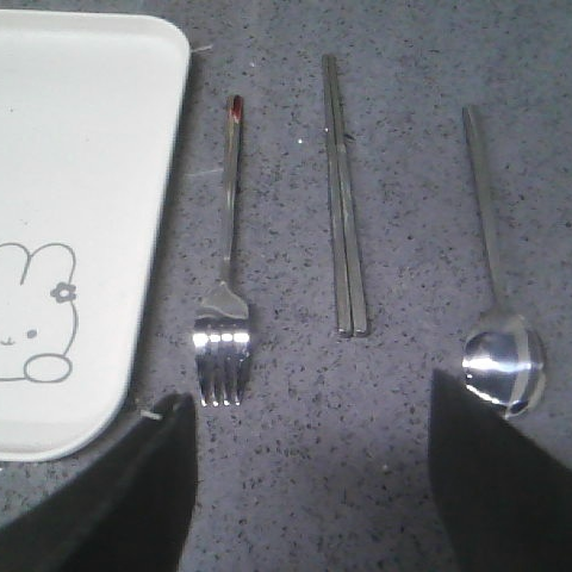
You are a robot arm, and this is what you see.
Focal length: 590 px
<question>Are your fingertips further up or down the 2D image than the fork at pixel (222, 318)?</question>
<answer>Down</answer>
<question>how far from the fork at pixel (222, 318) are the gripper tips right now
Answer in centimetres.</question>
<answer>16.0 cm</answer>
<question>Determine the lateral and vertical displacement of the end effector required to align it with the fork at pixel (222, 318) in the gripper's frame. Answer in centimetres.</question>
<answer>Left by 4.2 cm and down by 4.4 cm</answer>
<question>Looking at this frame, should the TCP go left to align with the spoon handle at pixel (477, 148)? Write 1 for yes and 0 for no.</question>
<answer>0</answer>
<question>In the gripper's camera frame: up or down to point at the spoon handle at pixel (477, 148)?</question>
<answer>Up</answer>
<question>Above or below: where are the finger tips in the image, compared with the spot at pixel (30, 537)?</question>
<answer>Above</answer>
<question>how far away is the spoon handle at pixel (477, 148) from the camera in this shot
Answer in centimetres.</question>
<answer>32.9 cm</answer>
